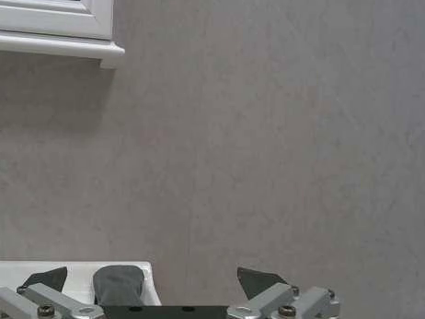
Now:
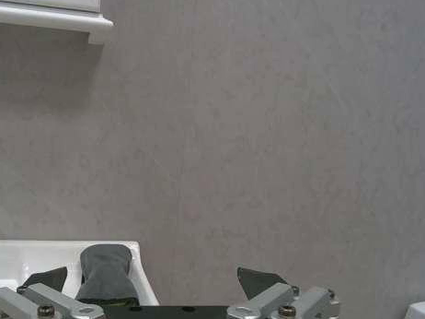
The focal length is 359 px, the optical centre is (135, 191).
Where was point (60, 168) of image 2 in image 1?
[72, 189]
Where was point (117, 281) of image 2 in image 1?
[128, 302]
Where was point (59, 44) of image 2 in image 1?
[72, 69]
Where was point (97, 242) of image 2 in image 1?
[109, 263]
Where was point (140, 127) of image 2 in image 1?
[151, 149]
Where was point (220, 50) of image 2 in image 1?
[230, 71]
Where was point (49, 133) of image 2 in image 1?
[62, 155]
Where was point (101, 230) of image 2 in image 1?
[113, 251]
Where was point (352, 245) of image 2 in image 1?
[367, 264]
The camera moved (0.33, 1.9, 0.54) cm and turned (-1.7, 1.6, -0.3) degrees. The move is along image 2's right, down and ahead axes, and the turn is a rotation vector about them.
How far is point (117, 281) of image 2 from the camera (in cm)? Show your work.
In image 1: (128, 302)
Lens distortion: small
Without the rotation = (128, 302) rotated by (1.7, -1.6, 0.3) degrees = (118, 290)
Parallax in y = 290 − 281 = 9 px, too small to triangulate
Estimated depth ≈ 56.6 cm
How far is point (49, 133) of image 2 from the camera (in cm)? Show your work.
In image 1: (62, 155)
Lens distortion: small
Without the rotation = (62, 155) rotated by (1.7, -1.6, 0.3) degrees = (51, 144)
Parallax in y = 144 − 133 = 11 px
Pixels from centre = 144 − 191 = -47 px
Depth = (focal length × move down − pixels from centre × move ahead) ÷ parallax = (359 × 1.9 − (-47) × 0.54) ÷ 11 = (682.1 − (-25.38)) ÷ 11 = 707.48 ÷ 11 = 64.3 cm
